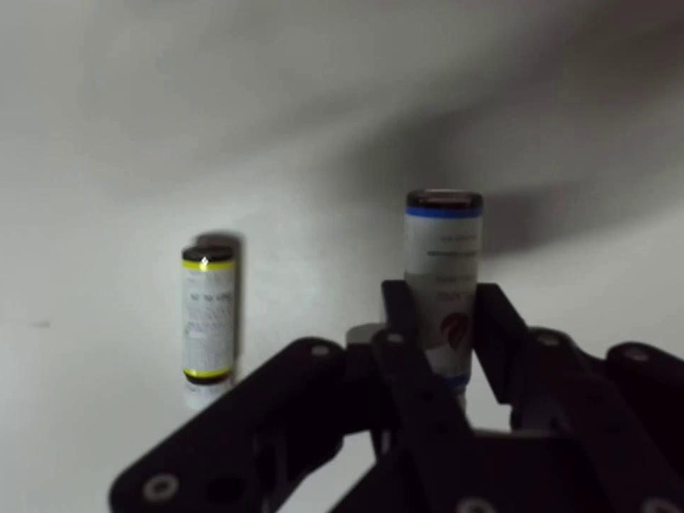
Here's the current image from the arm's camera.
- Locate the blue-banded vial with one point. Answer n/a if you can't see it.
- 442,249
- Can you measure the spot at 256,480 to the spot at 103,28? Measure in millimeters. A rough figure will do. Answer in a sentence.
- That's roughly 220 mm.
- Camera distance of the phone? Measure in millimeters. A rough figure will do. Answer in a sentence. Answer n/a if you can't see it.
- n/a
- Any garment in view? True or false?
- False
